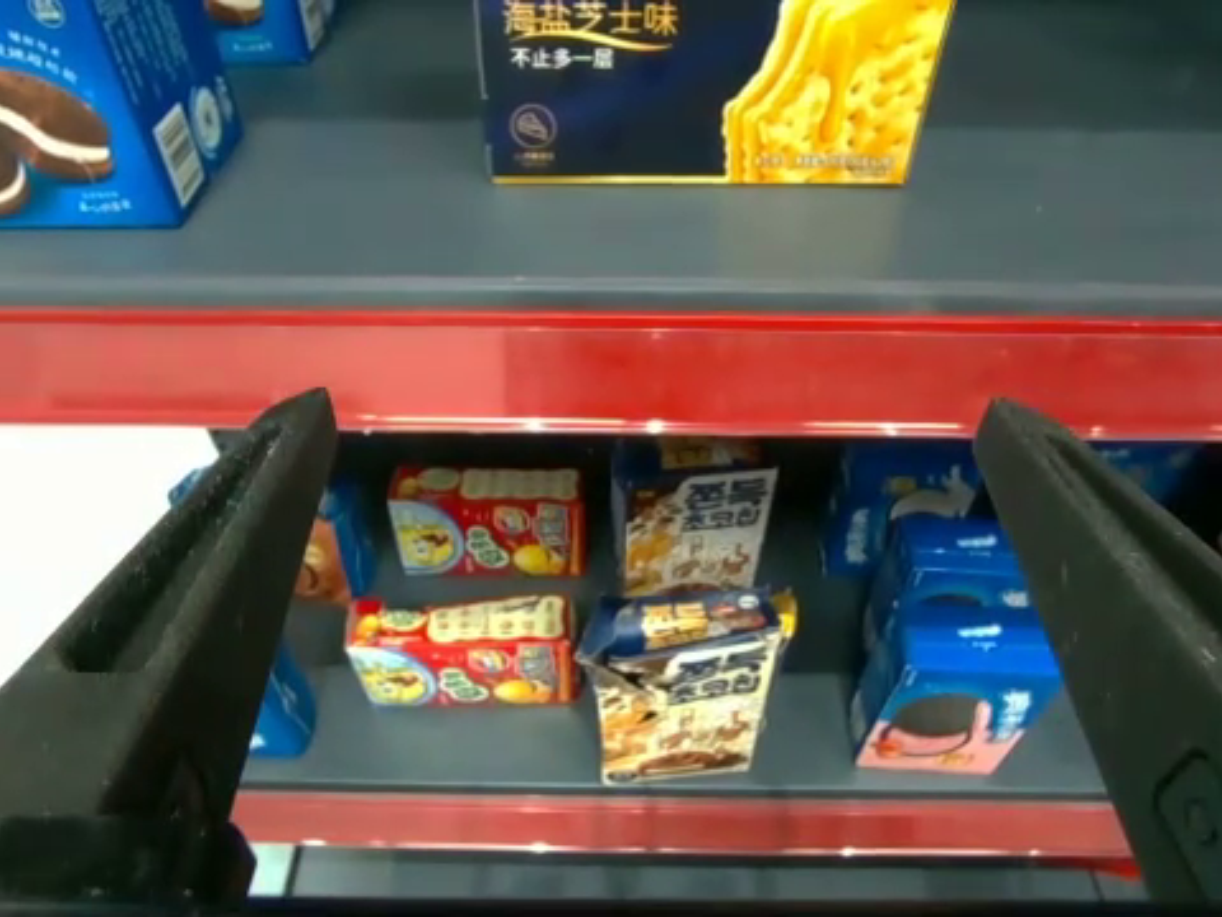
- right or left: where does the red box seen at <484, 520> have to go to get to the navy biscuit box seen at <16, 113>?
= left
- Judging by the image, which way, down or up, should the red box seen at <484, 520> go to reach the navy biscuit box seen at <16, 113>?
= up
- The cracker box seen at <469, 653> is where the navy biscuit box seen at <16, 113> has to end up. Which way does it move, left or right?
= right
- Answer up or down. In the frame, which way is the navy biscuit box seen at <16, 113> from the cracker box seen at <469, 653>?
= up
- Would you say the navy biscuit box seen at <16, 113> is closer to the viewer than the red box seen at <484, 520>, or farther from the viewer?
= closer
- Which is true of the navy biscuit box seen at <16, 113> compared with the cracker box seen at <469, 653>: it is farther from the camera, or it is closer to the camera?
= closer
